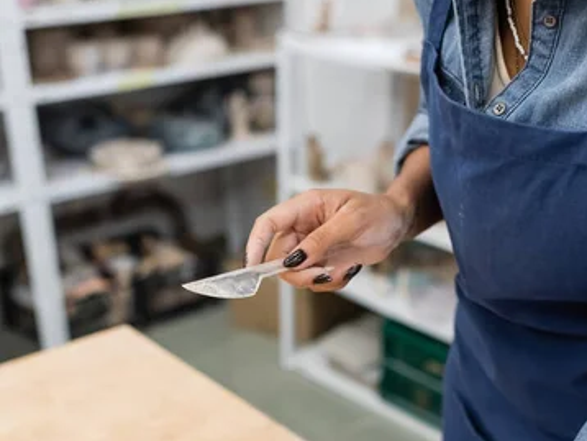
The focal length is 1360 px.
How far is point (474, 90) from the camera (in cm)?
143.1
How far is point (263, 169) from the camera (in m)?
3.065
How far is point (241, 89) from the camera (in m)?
2.904
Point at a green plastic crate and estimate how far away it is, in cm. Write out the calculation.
Position in the image: (414, 372)
Opposite edges: (395, 323), (432, 425)
Apparent span = √((432 − 395)² + (425 − 323)²) = 109 px
Real span ≈ 19.9 cm
Depth = focal length × real span / apparent span = 1360 × 19.9 / 109 = 248.3 cm
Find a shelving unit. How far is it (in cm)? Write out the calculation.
Position in the image: (366, 282)
Opposite edges: (330, 36), (376, 410)
Apparent span = √((376 − 330)² + (410 − 36)²) = 377 px
Real span ≈ 68.6 cm
Depth = focal length × real span / apparent span = 1360 × 68.6 / 377 = 247.5 cm
